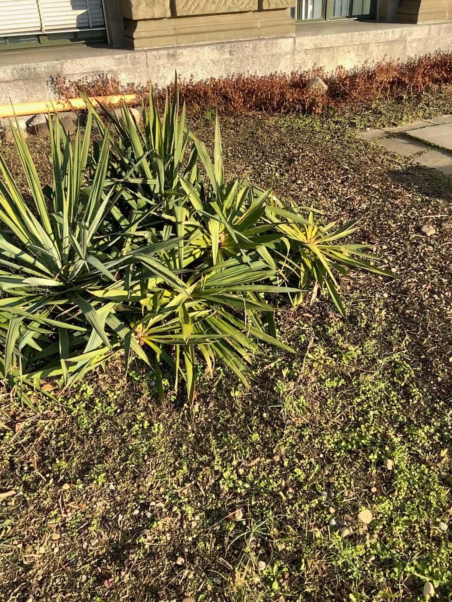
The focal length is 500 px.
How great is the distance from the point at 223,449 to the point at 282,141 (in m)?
3.29

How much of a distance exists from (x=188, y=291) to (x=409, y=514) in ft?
3.64

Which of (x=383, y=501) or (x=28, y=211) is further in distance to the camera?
(x=28, y=211)

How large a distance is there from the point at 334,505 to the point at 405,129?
409 cm

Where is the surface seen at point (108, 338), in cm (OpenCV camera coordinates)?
(-49, 19, 209)

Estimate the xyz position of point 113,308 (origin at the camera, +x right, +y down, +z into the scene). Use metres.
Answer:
(-0.44, 0.05, 1.96)

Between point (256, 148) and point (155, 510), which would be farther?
point (256, 148)

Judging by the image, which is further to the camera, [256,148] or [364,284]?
[256,148]

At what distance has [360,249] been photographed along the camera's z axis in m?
2.66

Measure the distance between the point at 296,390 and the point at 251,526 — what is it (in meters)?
0.54

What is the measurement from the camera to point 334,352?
2.01m

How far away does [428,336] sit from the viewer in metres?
2.06

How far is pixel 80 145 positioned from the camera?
201 centimetres

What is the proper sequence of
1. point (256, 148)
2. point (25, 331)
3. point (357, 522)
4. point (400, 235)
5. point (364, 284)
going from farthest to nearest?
1. point (256, 148)
2. point (400, 235)
3. point (364, 284)
4. point (25, 331)
5. point (357, 522)

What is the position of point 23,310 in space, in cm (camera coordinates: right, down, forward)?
(-70, 6, 174)

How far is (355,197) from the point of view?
3.25 metres

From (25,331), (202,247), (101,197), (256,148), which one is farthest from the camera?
(256,148)

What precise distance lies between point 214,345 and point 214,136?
112cm

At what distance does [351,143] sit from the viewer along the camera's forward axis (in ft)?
14.1

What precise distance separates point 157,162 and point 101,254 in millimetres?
483

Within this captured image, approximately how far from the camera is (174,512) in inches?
59.0

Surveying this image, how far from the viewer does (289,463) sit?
162cm

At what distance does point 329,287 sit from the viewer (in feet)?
7.66
